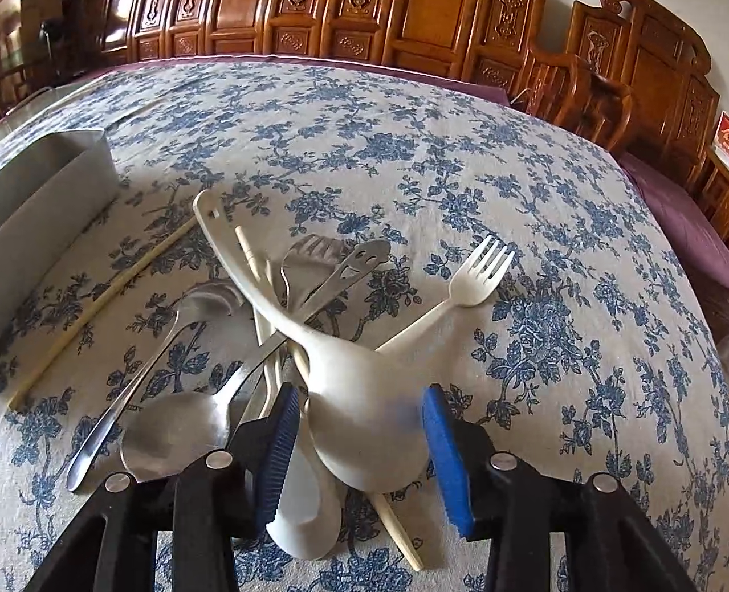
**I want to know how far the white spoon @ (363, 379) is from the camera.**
roughly 12.2 cm

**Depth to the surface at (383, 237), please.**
roughly 22.1 cm

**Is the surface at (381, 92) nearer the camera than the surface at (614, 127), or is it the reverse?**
the surface at (381, 92)

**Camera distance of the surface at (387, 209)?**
roughly 24.2 cm

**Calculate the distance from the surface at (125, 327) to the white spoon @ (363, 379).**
roughly 13.2 cm

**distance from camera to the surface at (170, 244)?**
roughly 19.4 cm

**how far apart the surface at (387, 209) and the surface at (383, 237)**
roughly 3.1 cm

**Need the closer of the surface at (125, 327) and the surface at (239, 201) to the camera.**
the surface at (125, 327)

